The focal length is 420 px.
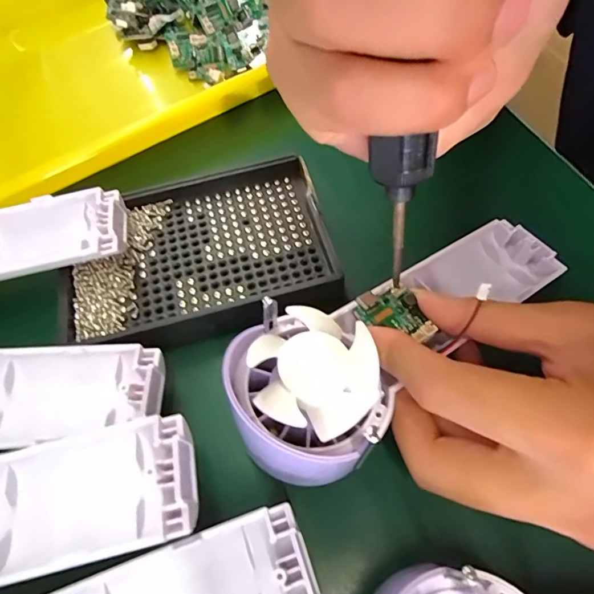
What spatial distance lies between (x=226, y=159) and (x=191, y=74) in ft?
0.23

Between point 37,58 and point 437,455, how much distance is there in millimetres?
462

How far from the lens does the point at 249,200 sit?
0.24m

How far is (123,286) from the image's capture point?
215 millimetres

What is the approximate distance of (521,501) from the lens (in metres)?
0.13

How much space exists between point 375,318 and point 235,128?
0.637ft

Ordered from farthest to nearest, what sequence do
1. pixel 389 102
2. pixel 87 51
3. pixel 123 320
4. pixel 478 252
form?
pixel 87 51
pixel 478 252
pixel 123 320
pixel 389 102

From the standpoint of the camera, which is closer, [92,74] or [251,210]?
[251,210]

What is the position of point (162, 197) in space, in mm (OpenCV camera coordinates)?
(-77, -57, 240)

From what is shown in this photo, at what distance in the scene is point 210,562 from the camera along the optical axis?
0.508 feet

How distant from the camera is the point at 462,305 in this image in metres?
0.17

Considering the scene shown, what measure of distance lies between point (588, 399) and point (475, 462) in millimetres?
42

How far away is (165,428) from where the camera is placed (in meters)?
0.16

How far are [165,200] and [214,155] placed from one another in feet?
0.26

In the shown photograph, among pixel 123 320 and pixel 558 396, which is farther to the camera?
pixel 123 320

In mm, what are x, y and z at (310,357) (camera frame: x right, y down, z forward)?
(5, 22, 154)

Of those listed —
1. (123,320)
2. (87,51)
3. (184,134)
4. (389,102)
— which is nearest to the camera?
(389,102)

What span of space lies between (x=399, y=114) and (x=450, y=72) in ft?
0.05

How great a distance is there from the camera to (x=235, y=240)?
0.23 m

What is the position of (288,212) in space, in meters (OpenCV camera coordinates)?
(-0.005, -0.047, 0.236)

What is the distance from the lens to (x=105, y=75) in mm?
429

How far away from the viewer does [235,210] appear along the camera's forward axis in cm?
23.9

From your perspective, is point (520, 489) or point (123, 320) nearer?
point (520, 489)
